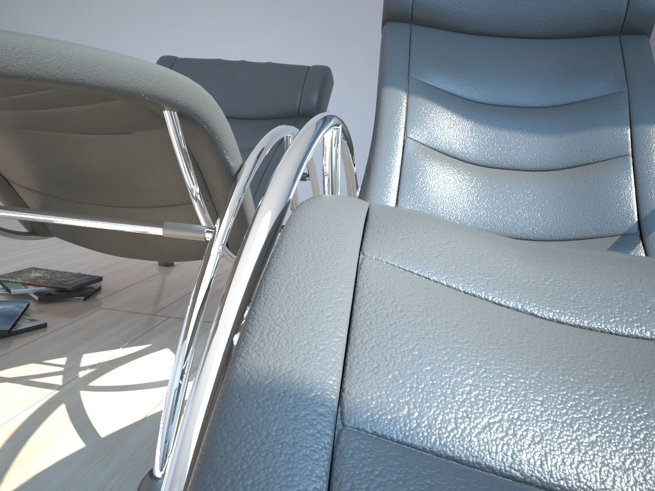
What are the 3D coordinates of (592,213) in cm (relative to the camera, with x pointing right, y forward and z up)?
(58, 125, 7)

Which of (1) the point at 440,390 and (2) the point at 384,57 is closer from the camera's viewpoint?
(1) the point at 440,390

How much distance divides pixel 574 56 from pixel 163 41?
3.38 m

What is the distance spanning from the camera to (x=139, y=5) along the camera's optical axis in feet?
13.6

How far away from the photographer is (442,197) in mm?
1297

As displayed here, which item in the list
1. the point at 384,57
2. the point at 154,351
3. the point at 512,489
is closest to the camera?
the point at 512,489

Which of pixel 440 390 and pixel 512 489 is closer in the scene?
pixel 512 489

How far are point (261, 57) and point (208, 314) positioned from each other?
2591mm

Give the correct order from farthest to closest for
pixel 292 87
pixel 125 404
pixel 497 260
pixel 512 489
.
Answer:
pixel 292 87 > pixel 125 404 > pixel 497 260 > pixel 512 489

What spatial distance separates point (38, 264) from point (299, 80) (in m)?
1.42

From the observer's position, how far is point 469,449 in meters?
0.33

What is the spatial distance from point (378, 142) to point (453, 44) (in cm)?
43

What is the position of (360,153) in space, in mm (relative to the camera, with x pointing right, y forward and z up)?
(235, 4054, 656)

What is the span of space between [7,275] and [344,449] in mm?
2133

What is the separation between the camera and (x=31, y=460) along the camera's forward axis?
1.04m

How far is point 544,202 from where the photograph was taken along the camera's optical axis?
1288 mm

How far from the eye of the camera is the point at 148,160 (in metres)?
1.21

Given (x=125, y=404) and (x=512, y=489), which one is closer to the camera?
(x=512, y=489)

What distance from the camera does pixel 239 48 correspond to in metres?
4.07

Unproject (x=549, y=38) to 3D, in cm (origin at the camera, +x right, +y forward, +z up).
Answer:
(61, 156, 57)

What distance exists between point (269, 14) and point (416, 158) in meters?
3.09

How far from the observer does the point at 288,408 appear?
1.05ft

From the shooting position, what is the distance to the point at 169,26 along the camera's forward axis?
4.12m
